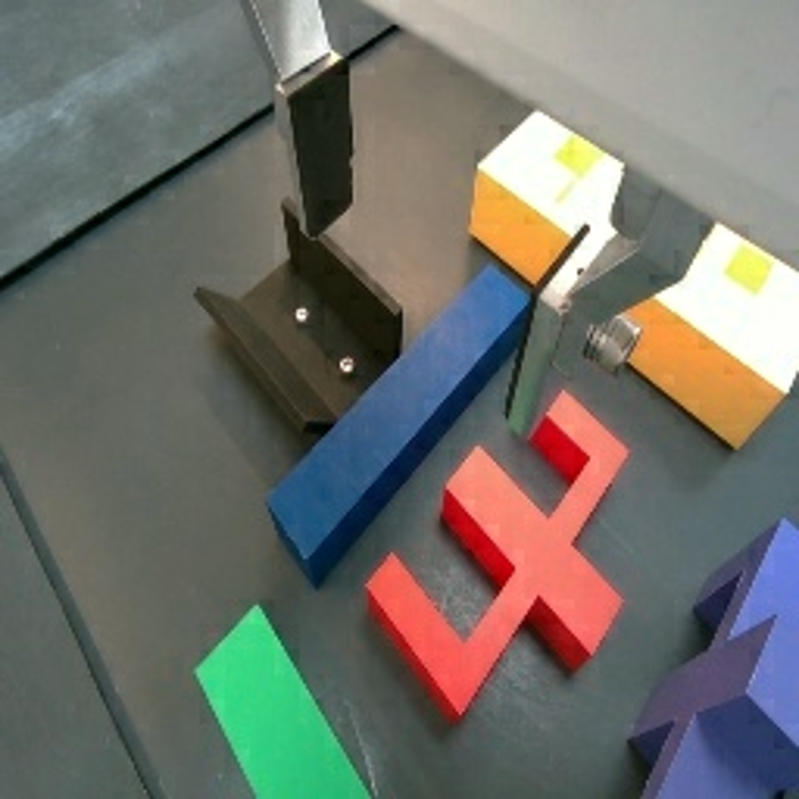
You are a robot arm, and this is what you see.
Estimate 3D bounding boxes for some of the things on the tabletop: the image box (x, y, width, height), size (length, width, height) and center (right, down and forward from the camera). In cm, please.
red block: [365, 393, 262, 328]; [15.6, 9.8, 3.0]; [7.0, 6.9, 28.1] cm
blue rectangular block: [268, 265, 263, 319]; [20.0, 4.3, 3.7]; [0.8, 0.8, 31.7] cm

